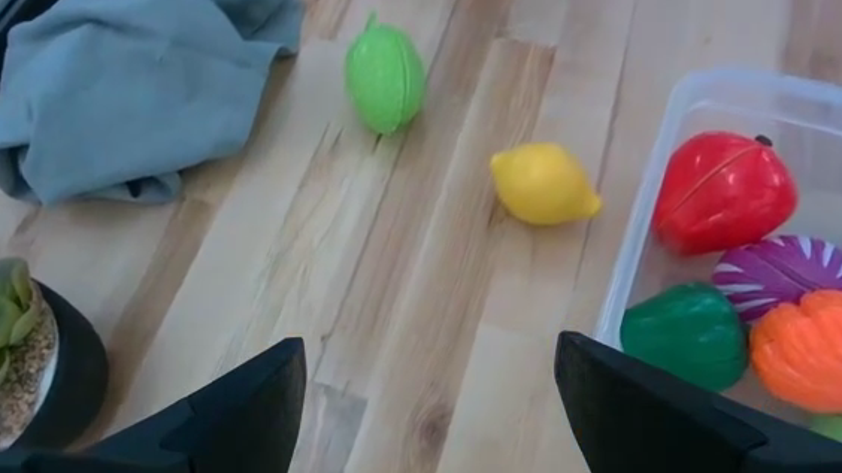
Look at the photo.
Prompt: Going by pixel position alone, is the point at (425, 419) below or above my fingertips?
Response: Below

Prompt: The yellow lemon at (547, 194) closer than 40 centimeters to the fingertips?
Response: Yes

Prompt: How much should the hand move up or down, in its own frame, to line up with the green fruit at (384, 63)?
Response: 7.4 centimeters up

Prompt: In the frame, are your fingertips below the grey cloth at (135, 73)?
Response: Yes

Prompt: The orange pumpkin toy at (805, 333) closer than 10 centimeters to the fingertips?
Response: No

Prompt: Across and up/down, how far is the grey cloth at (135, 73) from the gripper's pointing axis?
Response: 16.2 centimeters to the left, 6.9 centimeters up

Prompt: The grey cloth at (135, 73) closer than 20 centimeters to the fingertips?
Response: No

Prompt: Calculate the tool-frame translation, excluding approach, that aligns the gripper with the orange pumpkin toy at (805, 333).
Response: 15.2 centimeters to the right, 3.0 centimeters down

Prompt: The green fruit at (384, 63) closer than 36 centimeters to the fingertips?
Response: Yes

